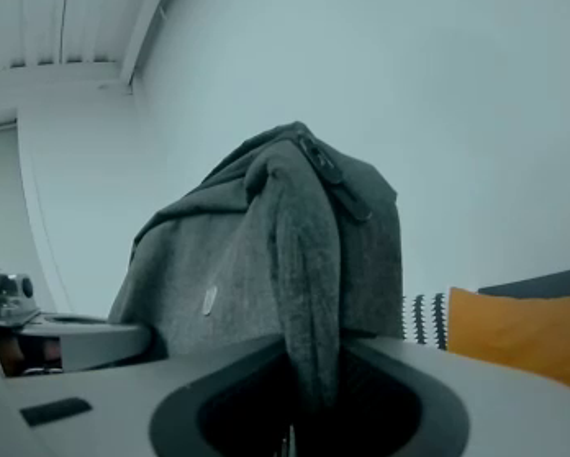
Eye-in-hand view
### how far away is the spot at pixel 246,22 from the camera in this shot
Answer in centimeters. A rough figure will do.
It's roughly 89 cm from the lens.

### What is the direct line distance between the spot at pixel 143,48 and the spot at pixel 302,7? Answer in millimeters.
Best guess: 1692 mm.

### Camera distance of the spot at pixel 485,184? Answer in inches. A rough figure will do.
Roughly 20 in.

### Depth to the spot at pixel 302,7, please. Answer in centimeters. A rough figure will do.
It's roughly 70 cm from the lens.

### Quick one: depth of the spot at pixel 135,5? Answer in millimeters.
The camera is 1304 mm from the spot at pixel 135,5.

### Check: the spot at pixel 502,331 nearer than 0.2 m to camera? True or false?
false

